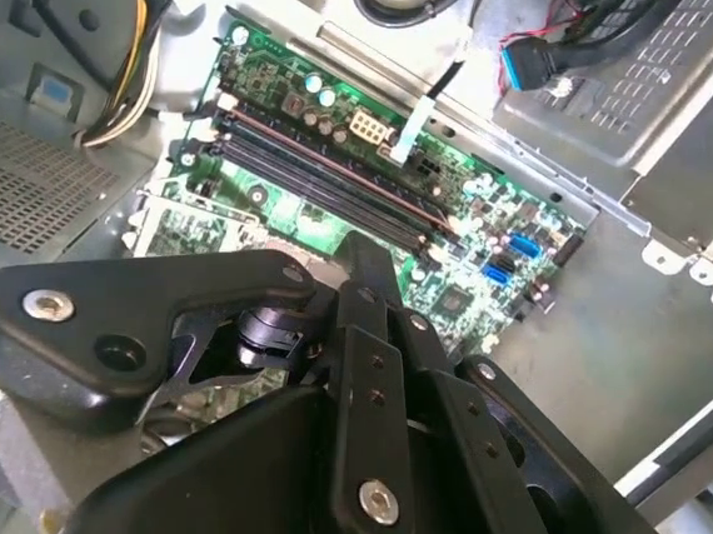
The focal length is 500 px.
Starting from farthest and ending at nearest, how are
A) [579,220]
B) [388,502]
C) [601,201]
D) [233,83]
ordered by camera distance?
[579,220] > [233,83] > [601,201] > [388,502]

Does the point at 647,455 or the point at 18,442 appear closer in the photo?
the point at 18,442

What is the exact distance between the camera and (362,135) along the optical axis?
0.879 feet

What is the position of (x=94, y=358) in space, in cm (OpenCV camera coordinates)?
(-3.5, 1.2, 6.5)

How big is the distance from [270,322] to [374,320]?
0.077 feet

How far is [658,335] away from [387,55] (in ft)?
0.655

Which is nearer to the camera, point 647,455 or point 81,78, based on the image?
point 647,455

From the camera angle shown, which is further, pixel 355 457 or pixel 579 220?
pixel 579 220

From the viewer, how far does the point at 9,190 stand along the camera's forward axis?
19.1cm

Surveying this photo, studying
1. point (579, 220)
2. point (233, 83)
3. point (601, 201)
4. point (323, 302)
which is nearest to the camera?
point (323, 302)

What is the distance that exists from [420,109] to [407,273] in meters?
0.106

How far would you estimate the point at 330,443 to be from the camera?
7.0cm

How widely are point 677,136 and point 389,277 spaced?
100 mm

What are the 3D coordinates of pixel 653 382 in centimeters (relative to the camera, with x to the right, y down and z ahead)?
(13.4, 5.2, 22.4)

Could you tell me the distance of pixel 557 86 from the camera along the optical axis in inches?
8.63

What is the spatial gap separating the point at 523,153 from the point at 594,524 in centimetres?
25.9

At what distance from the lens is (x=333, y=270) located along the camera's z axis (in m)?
0.137

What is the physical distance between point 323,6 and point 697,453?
267mm

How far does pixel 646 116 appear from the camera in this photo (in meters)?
0.170

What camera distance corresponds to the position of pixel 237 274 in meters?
0.103

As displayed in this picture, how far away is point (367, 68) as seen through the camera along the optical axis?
10.77 inches

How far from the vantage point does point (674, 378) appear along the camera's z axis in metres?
0.213

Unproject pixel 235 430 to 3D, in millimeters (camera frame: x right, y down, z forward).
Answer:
(-18, 24, 71)
